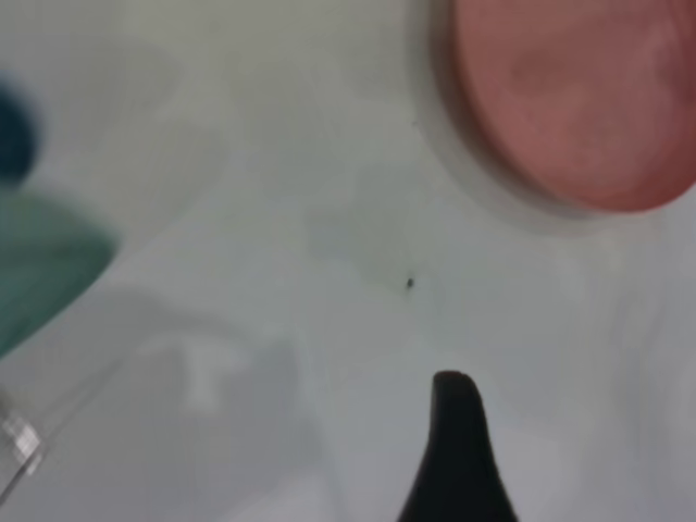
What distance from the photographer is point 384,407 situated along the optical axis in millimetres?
338

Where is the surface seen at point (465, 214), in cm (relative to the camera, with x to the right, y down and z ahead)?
(6.1, -3.0, 36.9)

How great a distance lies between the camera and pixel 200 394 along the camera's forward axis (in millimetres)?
301

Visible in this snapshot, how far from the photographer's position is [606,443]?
394 millimetres

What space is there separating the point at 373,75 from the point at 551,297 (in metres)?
0.16

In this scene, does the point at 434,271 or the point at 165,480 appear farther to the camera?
the point at 434,271

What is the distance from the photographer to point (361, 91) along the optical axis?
34.9 cm

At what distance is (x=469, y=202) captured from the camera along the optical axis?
1.215 feet

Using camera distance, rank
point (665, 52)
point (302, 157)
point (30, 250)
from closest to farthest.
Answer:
point (30, 250)
point (302, 157)
point (665, 52)

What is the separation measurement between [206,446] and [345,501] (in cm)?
7.4

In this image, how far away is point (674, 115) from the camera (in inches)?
16.99

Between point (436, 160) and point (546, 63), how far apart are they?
0.319ft

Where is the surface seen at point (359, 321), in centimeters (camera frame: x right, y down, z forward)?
(0.2, 2.7, 33.6)

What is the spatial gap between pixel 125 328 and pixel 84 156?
7.7cm

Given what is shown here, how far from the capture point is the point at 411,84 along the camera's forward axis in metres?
0.36

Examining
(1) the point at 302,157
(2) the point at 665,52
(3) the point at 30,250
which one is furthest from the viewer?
(2) the point at 665,52

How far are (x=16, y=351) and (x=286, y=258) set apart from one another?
0.12 meters

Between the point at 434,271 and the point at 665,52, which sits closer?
the point at 434,271

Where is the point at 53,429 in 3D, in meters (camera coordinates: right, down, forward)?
(-0.123, 0.066, 0.276)

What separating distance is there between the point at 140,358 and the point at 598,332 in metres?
0.26

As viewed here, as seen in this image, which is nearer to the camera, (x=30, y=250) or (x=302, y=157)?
(x=30, y=250)

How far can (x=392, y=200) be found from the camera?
35.1 cm

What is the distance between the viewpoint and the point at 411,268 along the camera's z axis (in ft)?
1.15
